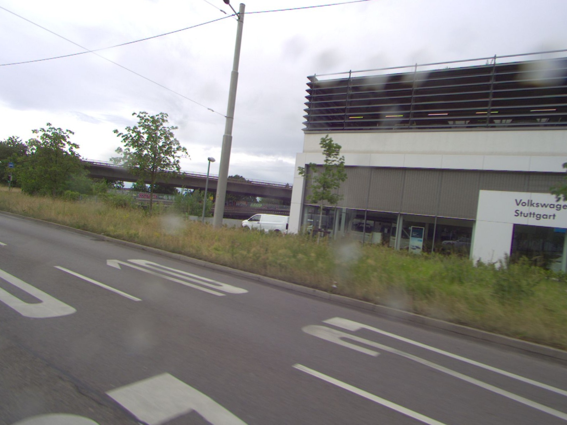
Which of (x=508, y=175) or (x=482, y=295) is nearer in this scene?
(x=482, y=295)

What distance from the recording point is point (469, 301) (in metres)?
7.10

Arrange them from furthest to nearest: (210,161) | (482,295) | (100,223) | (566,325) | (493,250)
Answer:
(493,250) → (210,161) → (100,223) → (482,295) → (566,325)

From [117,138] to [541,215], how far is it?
78.7 feet

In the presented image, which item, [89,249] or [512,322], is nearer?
[512,322]

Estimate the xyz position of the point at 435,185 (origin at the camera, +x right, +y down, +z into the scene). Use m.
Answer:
(10.05, -1.71, 23.18)

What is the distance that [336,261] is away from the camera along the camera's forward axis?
9.43m

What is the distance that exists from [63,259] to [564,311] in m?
10.9

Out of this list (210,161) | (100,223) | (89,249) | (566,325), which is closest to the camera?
(566,325)

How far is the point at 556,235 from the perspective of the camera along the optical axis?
33.0 m

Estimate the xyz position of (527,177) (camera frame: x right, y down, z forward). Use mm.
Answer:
(14404, -1977, 20842)

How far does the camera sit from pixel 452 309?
271 inches

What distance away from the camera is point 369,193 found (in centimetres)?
2520

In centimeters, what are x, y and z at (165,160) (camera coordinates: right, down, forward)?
(-633, -267, 1882)

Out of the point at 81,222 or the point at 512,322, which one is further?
the point at 81,222

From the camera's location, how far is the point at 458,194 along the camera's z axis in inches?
886

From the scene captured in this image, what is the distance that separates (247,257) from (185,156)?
12.0 meters

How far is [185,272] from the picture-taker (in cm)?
864

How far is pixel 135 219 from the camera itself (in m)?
17.8

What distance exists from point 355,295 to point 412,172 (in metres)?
18.3

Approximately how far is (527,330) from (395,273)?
10.4ft

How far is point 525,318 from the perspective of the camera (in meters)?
6.57

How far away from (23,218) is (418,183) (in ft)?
76.0
